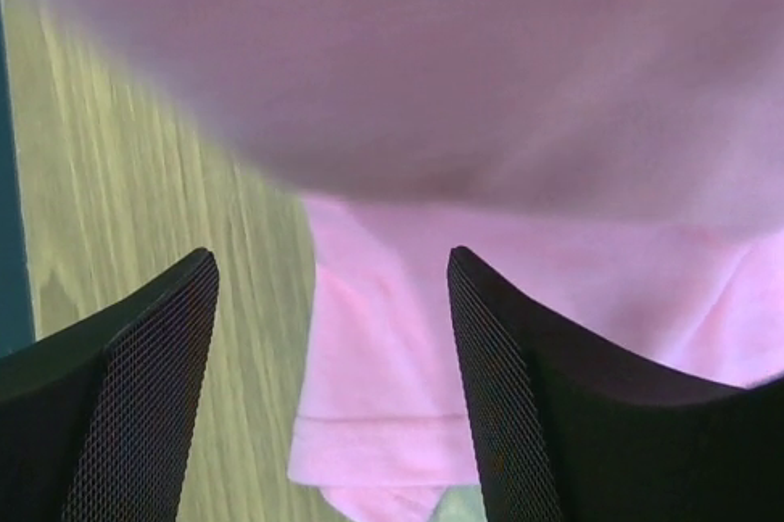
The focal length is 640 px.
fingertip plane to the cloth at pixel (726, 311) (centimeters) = 1.4
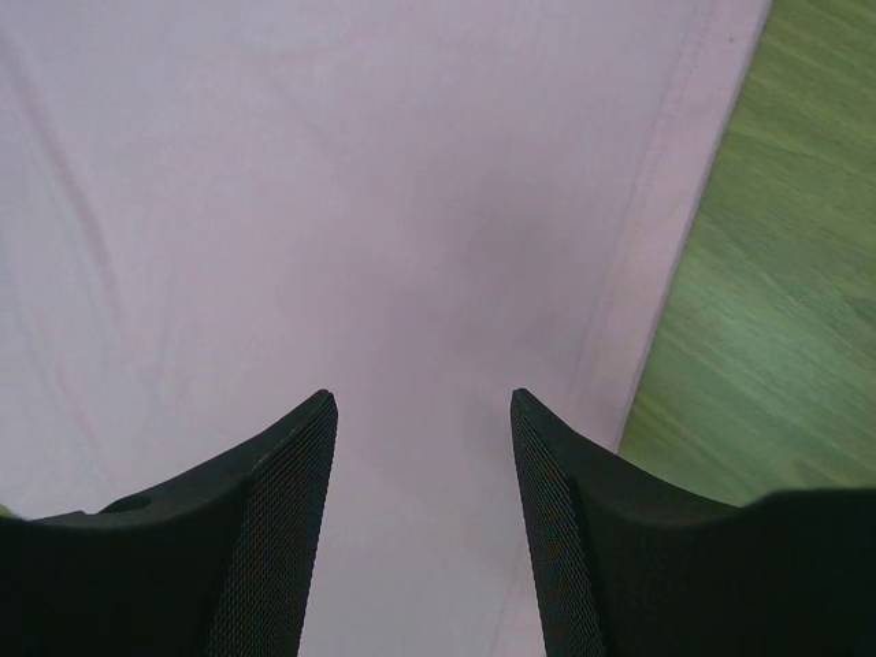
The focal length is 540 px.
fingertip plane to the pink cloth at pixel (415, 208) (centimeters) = 11.3
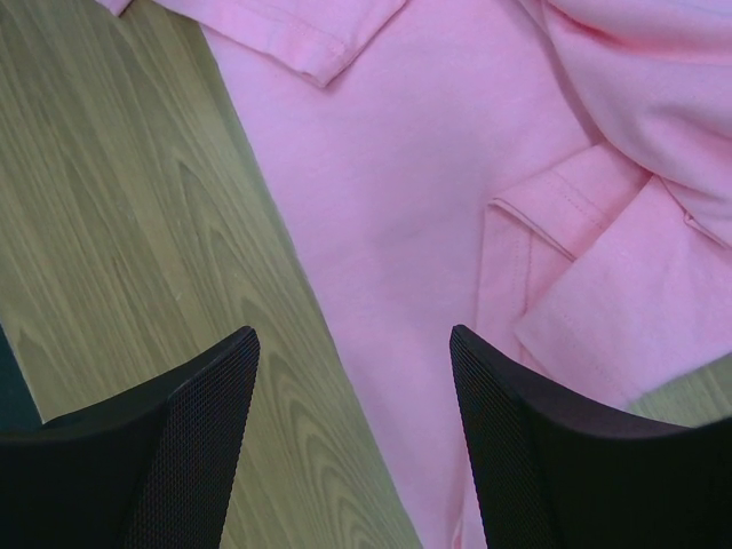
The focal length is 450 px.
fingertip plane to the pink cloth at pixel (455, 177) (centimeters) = 10.1
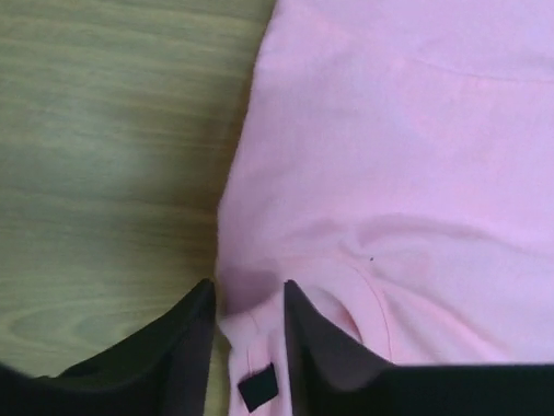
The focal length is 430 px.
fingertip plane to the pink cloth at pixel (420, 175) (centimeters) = 6.3
